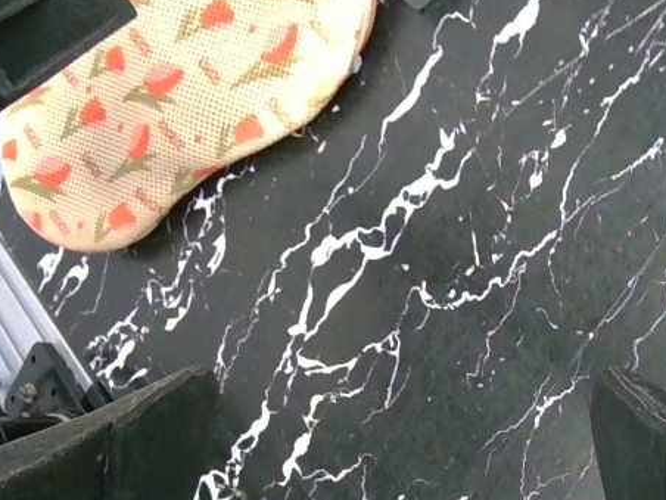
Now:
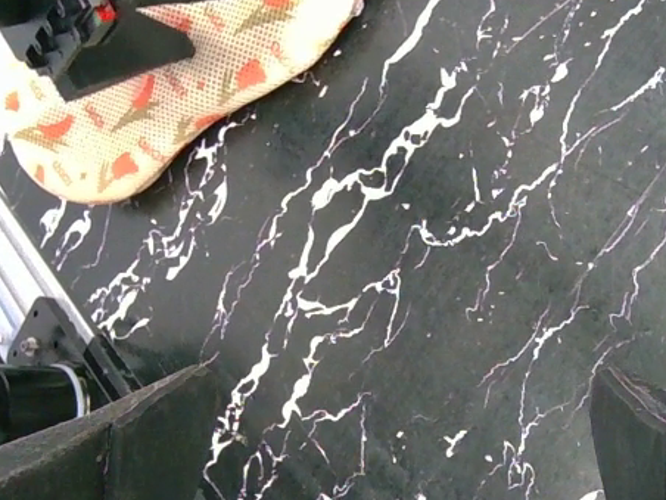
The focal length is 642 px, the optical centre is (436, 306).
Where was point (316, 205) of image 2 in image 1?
[315, 262]
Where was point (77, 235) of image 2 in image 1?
[75, 280]
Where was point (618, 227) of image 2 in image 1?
[618, 298]
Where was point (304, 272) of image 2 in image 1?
[303, 329]
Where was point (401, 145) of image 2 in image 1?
[400, 205]
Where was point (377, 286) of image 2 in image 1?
[377, 347]
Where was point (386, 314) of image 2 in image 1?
[386, 376]
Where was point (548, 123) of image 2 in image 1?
[548, 189]
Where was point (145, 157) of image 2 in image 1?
[142, 207]
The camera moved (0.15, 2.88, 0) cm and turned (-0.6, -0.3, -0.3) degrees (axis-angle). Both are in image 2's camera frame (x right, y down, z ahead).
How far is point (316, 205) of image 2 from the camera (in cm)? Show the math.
Same point in image 1: (315, 262)
Lens distortion: small
Without the rotation = (315, 262) rotated by (0.6, 0.3, 0.3) degrees = (319, 255)
Parallax in y = 255 - 205 = 50 px
Pixels from centre = 255 - 306 = -51 px
Depth = (focal length × move down - pixels from centre × move ahead) / parallax = (642 × 2.88 - (-51) × 0) / 50 = (1848.96 - 0) / 50 = 1848.96 / 50 = 37.0 cm
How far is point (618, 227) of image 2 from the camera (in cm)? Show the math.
Same point in image 1: (618, 298)
Lens distortion: small
Without the rotation = (618, 298) rotated by (0.6, 0.3, 0.3) degrees = (622, 292)
Parallax in y = 292 - 227 = 65 px
Pixels from centre = 292 - 306 = -14 px
Depth = (focal length × move down - pixels from centre × move ahead) / parallax = (642 × 2.88 - (-14) × 0) / 65 = (1848.96 - 0) / 65 = 1848.96 / 65 = 28.4 cm
